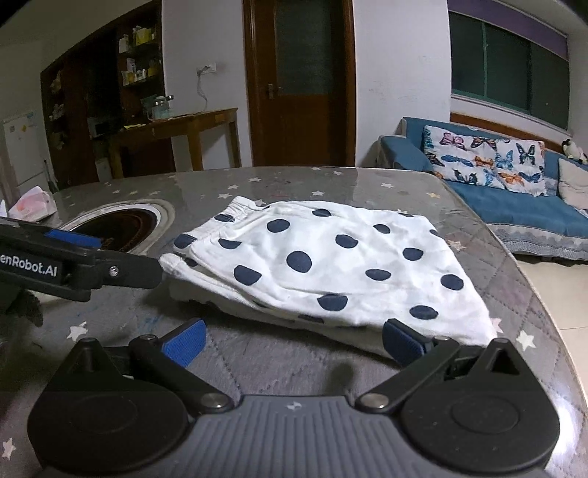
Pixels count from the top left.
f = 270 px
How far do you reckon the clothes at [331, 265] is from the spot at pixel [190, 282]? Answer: 10.8 cm
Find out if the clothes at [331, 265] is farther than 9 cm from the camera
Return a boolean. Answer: true
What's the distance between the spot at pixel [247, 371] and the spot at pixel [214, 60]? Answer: 241.4 cm
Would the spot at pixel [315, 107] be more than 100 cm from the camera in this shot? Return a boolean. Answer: true
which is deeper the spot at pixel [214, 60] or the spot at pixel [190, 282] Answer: the spot at pixel [214, 60]
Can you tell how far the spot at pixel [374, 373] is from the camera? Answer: 15.7 cm
